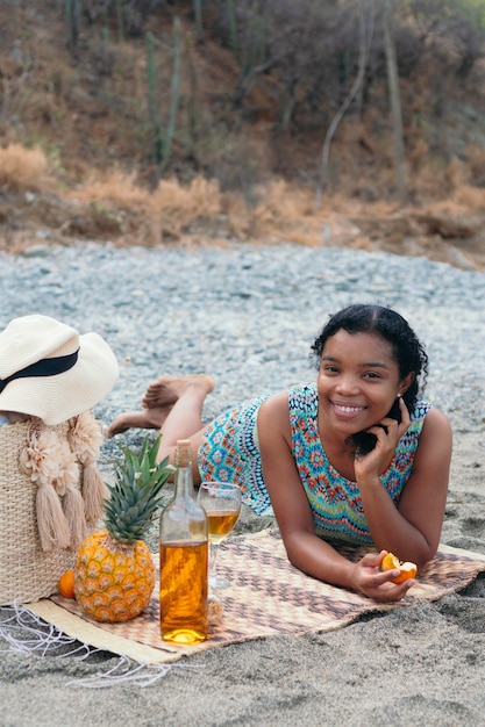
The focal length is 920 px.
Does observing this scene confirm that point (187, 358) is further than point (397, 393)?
Yes

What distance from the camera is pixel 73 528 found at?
3.25 m

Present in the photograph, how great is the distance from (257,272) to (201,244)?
204 centimetres

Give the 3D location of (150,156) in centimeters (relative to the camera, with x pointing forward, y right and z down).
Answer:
(2019, -202, -456)

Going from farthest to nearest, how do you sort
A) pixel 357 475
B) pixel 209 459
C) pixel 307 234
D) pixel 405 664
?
pixel 307 234
pixel 209 459
pixel 357 475
pixel 405 664

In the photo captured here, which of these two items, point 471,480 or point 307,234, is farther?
point 307,234

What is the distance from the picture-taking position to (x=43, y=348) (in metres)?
3.16

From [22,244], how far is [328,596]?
10.5 m

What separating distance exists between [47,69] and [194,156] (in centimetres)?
397

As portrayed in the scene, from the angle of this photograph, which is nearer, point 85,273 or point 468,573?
point 468,573

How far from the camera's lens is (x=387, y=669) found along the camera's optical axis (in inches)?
109

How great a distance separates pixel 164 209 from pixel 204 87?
8.88 meters

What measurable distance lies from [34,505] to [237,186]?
640 inches

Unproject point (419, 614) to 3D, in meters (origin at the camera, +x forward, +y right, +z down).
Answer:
(3.18, 0.61, 0.87)

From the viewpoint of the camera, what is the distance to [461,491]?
4883mm

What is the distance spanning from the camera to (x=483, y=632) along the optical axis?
3.13 meters

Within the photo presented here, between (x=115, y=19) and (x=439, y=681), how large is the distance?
23.3 m

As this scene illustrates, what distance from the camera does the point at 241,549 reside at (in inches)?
155

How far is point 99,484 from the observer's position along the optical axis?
134 inches

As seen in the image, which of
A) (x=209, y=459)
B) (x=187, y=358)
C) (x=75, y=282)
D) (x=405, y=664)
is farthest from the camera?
(x=75, y=282)

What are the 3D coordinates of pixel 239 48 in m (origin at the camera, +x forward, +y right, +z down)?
(24.08, -0.09, -8.27)

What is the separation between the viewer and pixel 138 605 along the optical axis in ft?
10.1

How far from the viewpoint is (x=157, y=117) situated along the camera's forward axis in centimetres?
2042
